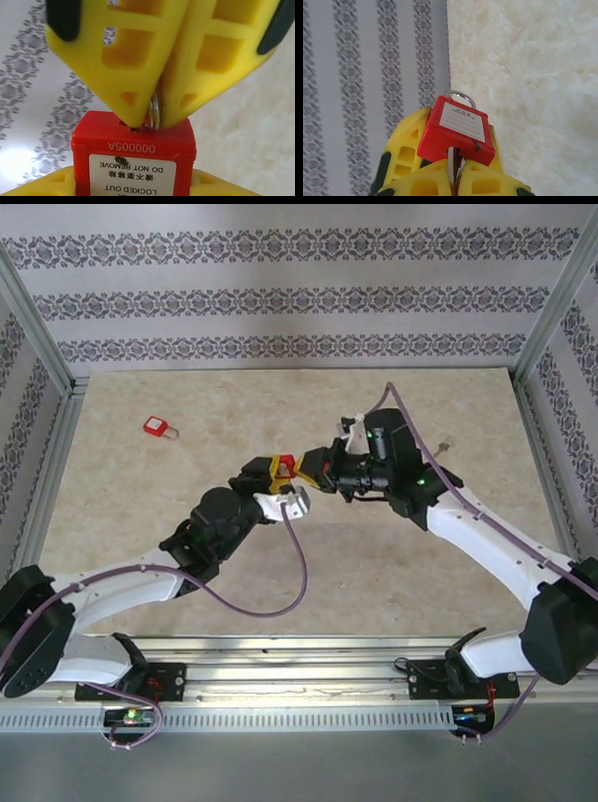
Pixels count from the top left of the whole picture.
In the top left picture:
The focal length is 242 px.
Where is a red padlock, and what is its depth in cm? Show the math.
Location: (133, 180)
Opposite edges: (75, 174), (191, 174)
Apparent size = 191 - 75 = 116 px
Actual size ≈ 3.8 cm
Depth = focal length · actual size / apparent size = 242 · 3.8 / 116 = 7.9 cm
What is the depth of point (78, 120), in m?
0.555
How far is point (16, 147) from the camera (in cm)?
51.2
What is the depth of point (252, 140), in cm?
32.9
